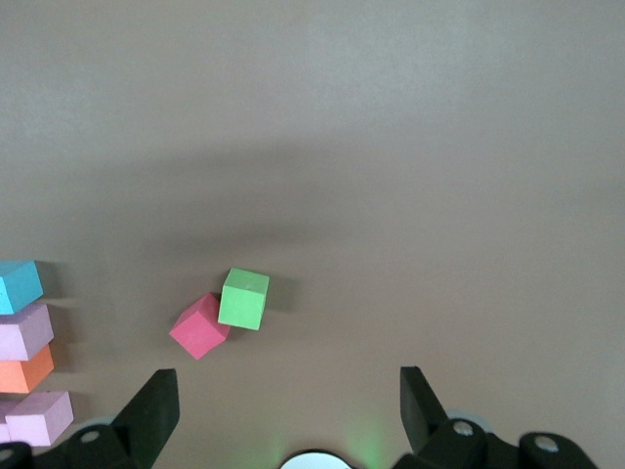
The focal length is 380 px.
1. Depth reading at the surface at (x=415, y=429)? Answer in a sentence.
The camera sees the surface at (x=415, y=429) at a depth of 13.0 cm.
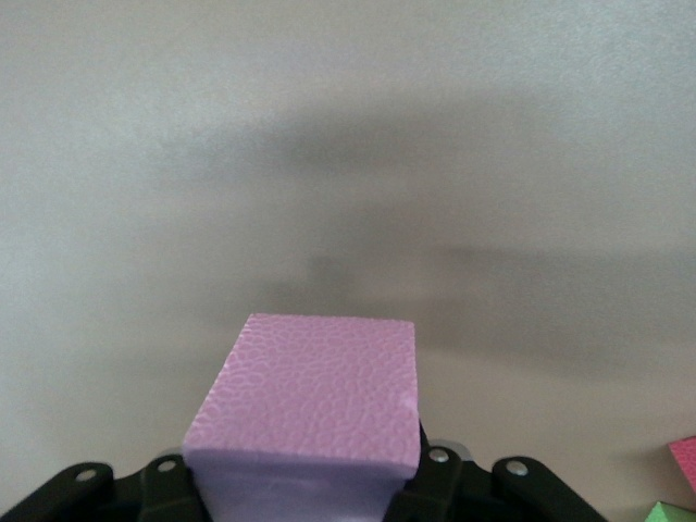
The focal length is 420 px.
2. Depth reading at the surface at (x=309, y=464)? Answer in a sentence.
The camera sees the surface at (x=309, y=464) at a depth of 10.2 cm.
